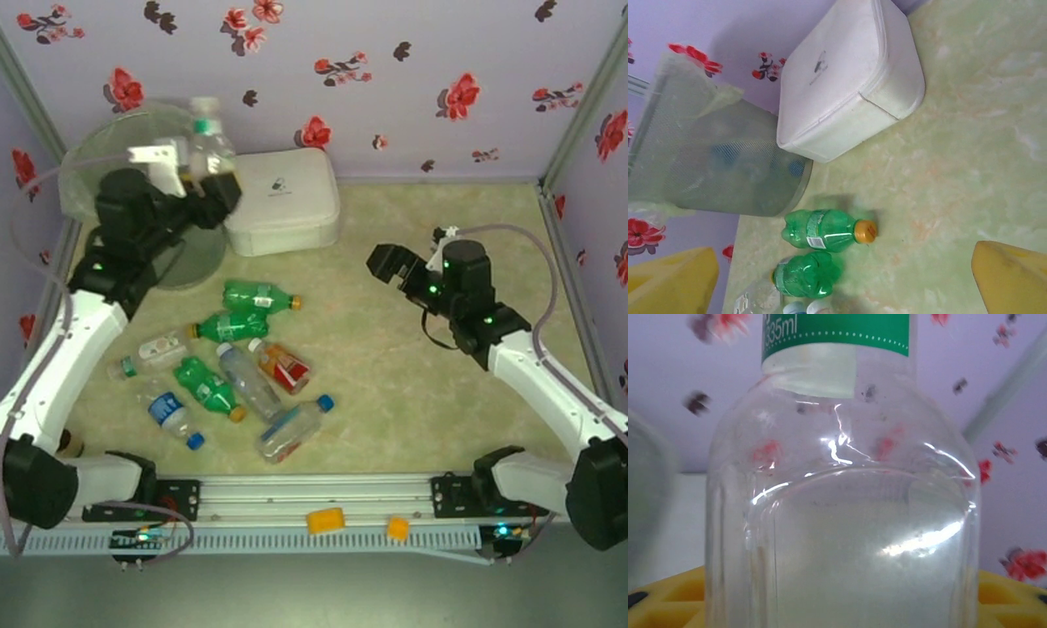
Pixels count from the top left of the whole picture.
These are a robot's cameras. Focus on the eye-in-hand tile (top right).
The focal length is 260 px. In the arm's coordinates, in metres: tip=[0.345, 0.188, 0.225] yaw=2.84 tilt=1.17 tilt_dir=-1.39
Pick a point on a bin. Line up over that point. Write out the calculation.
Bin: pixel (727, 164)
Spot straight below the gripper: (1030, 278)
Offset right in the picture: about -0.315 m
Offset up in the picture: about 0.183 m
Picture right, in the arm's axes = (cos(yaw), sin(yaw)) = (cos(2.84), sin(2.84)) = (-0.955, 0.297)
Picture up, in the arm's axes = (-sin(yaw), cos(yaw)) = (-0.297, -0.955)
Move = offset right * picture right + offset up * picture up = -0.315 * (-0.955, 0.297) + 0.183 * (-0.297, -0.955) = (0.246, -0.268) m
Goal = tip + move = (0.345, 0.188) + (0.246, -0.268) = (0.591, -0.080) m
Distance to move = sqrt(0.246^2 + (-0.268)^2) = 0.364 m
Lined up before the move (within 0.02 m)? 0.364 >= 0.02, so no
